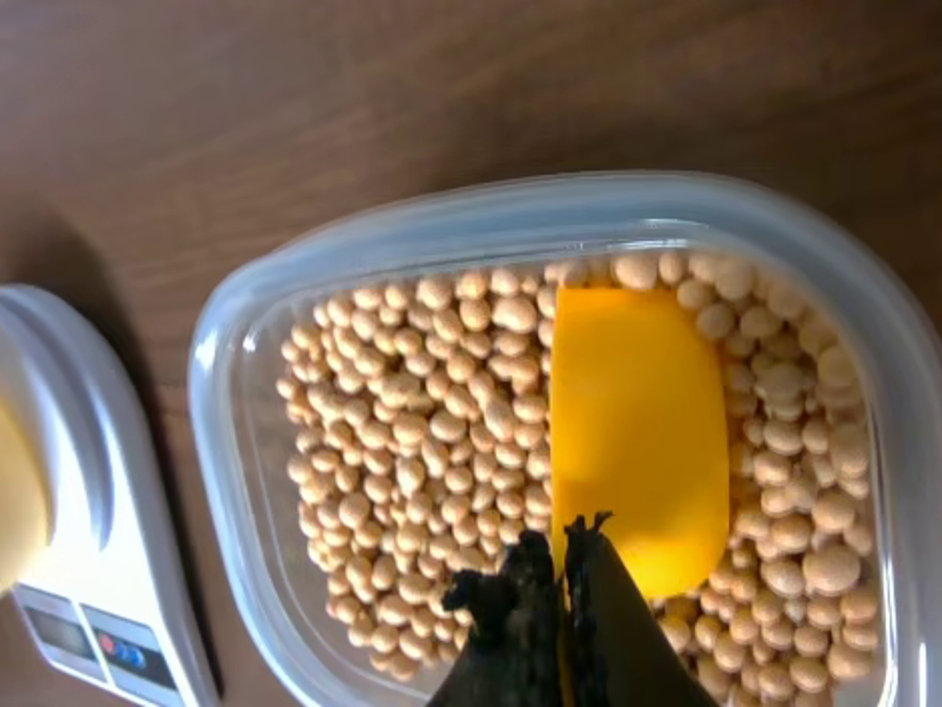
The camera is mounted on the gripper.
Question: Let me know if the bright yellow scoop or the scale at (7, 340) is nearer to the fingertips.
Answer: the bright yellow scoop

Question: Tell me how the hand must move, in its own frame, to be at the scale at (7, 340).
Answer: 9.0 inches left / 1.4 inches down / 7.1 inches forward

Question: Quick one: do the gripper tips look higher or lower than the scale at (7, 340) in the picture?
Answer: lower

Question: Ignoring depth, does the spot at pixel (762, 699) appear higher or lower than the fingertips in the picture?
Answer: lower

